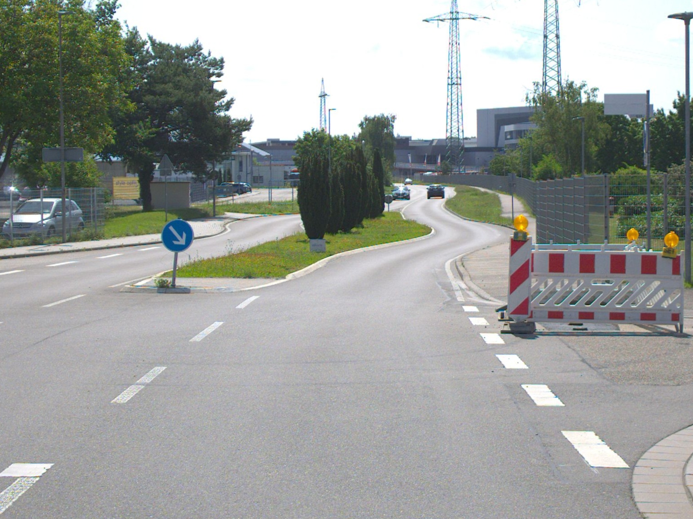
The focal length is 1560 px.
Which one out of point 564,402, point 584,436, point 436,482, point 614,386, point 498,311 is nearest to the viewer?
point 436,482

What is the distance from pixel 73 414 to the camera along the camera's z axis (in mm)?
11712

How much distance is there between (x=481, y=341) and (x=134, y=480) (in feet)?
32.2

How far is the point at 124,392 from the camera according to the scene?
43.3ft

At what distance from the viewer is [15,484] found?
8.93 metres

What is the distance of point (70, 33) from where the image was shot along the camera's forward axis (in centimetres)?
7345

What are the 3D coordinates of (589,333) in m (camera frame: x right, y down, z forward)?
(3.15, 0.96, 20.23)

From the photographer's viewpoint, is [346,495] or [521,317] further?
[521,317]

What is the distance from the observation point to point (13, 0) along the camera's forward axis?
67.0 metres

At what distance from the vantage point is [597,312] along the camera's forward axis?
20481 mm

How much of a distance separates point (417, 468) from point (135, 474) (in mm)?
1751

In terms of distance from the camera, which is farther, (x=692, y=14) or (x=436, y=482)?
(x=692, y=14)

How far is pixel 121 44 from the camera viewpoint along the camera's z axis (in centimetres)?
6881

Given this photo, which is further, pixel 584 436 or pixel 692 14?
pixel 692 14

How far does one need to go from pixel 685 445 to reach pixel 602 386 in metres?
3.49

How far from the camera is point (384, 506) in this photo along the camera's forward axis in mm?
8241

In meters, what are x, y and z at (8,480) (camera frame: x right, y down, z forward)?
(-1.94, 1.26, 8.96)

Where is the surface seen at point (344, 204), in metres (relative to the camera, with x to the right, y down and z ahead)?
(-0.06, -1.93, 55.39)

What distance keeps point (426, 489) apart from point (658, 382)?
6094 mm

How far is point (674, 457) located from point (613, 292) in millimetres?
14784

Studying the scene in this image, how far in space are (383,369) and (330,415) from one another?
3347 mm

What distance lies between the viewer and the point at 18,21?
6554 centimetres

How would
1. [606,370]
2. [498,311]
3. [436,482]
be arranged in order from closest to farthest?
[436,482] → [606,370] → [498,311]
